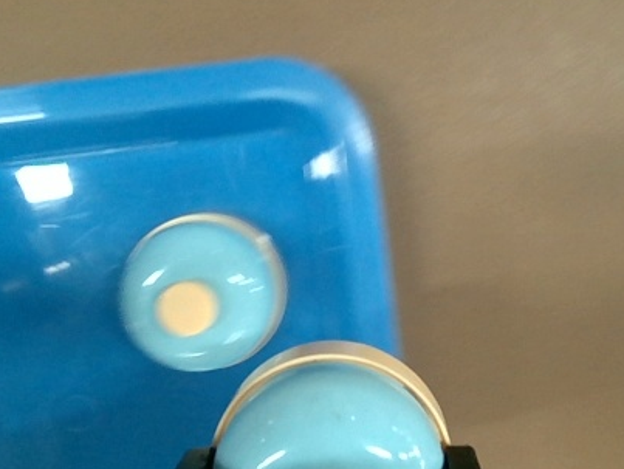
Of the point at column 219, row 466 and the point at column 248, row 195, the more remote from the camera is the point at column 248, row 195.
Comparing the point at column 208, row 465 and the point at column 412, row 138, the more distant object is the point at column 412, row 138.
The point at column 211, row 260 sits 22.5 centimetres from the camera.
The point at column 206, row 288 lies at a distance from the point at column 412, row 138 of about 10.6 centimetres.
